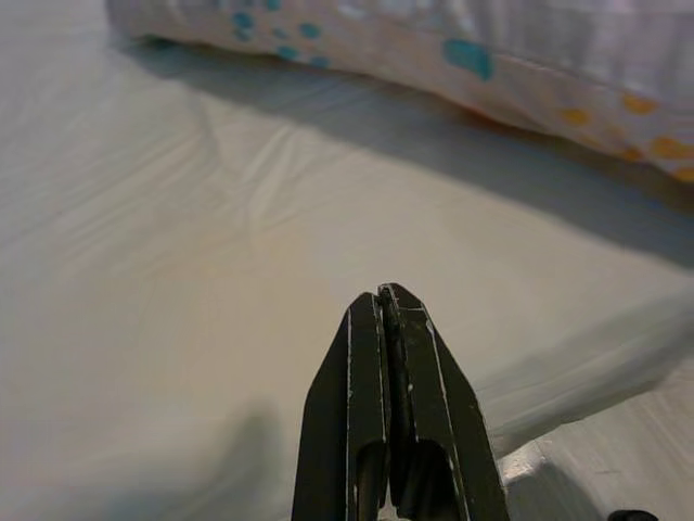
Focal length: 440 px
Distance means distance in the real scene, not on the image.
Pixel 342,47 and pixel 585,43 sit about 14.2 cm from each other.
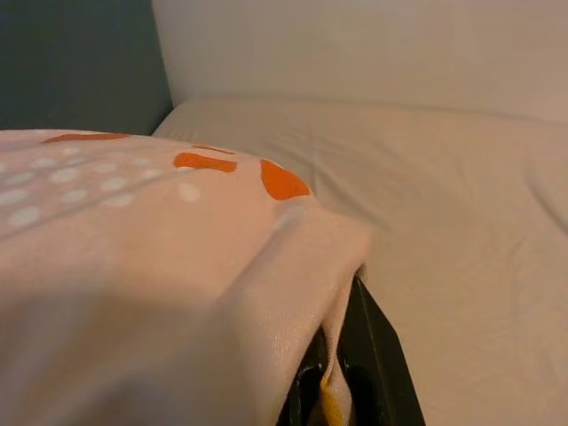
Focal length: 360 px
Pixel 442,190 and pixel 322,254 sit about 62.6 cm from each other.
